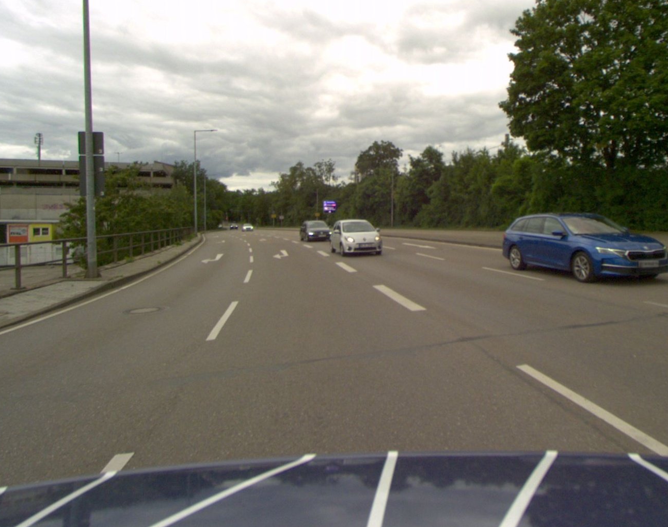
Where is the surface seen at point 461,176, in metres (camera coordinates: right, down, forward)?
(12.68, -8.44, 43.93)

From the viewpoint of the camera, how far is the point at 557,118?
2593cm

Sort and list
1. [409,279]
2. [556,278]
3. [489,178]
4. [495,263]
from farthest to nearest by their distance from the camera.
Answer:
[489,178], [495,263], [409,279], [556,278]

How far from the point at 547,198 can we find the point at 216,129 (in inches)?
1361

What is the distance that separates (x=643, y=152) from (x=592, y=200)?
4537mm

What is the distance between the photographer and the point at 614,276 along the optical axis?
28.5 feet

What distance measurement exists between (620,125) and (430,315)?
63.4 ft

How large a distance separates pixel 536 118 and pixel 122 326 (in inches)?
1117

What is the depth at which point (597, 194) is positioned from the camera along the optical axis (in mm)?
26429

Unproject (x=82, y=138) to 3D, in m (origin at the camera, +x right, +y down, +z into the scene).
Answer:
(-6.26, -3.25, 12.68)

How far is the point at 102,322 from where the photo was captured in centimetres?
909

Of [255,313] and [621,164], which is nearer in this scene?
[255,313]

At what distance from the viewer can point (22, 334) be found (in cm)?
840

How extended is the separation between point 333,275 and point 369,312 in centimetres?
568

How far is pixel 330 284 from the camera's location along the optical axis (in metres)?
11.9

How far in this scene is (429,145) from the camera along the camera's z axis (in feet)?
178

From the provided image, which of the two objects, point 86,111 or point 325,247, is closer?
point 86,111

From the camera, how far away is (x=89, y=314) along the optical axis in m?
9.80

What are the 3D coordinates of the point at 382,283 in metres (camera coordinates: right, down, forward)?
(1.26, 0.47, 11.41)

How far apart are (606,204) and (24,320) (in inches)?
1171

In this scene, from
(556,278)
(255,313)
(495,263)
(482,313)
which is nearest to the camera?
(482,313)

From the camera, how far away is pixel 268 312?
350 inches
